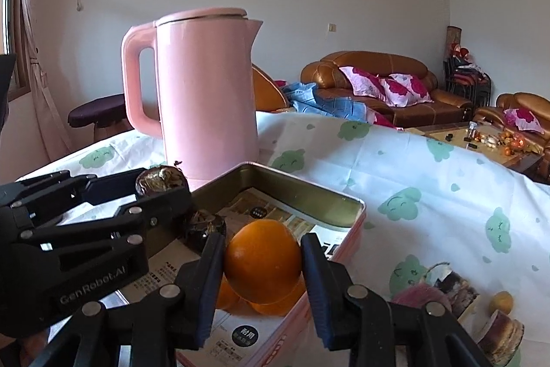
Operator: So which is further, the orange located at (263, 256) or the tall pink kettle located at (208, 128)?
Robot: the tall pink kettle
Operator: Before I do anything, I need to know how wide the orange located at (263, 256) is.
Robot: around 3.4 centimeters
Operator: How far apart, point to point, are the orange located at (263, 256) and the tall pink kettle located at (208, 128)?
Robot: around 24.6 centimeters
